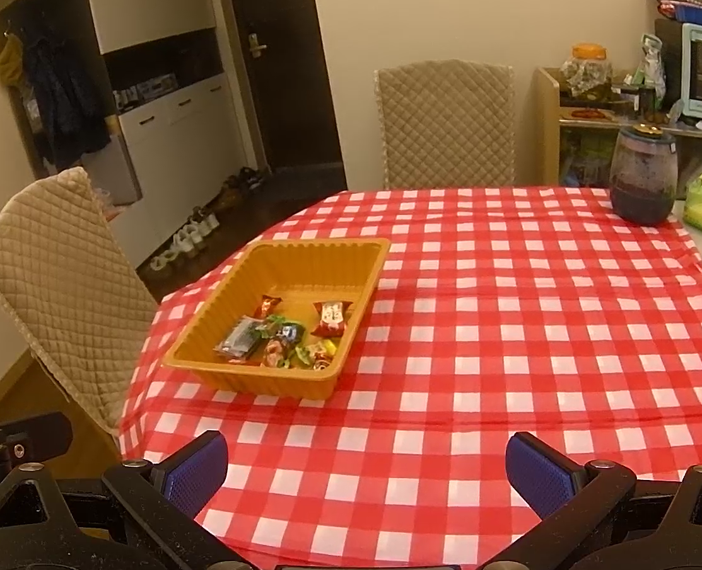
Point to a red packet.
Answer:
(332, 317)

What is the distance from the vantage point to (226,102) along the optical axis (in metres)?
3.209

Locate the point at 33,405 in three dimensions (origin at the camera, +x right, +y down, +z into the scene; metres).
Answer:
(-1.512, 0.533, 1.809)

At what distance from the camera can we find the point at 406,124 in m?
1.446

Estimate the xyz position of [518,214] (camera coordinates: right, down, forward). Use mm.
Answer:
(301, -131, 812)

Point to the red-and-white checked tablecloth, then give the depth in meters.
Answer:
(526, 330), 0.549 meters

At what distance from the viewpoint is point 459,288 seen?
644 mm

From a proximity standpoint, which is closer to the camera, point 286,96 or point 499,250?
point 499,250

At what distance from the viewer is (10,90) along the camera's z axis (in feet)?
5.940

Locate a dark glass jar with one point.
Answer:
(643, 176)

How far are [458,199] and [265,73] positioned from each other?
2939 mm

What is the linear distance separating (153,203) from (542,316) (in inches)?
97.32

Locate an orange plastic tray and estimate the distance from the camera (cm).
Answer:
(315,254), 68.4 cm

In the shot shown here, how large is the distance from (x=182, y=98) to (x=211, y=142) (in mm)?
424

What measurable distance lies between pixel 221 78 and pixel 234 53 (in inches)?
9.06

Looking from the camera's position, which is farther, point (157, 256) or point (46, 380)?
point (157, 256)

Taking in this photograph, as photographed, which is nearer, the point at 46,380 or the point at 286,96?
the point at 46,380

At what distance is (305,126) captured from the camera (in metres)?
3.453

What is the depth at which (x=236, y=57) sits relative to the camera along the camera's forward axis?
3170 mm

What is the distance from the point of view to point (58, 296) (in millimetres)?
957

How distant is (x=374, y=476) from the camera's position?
1.354 ft
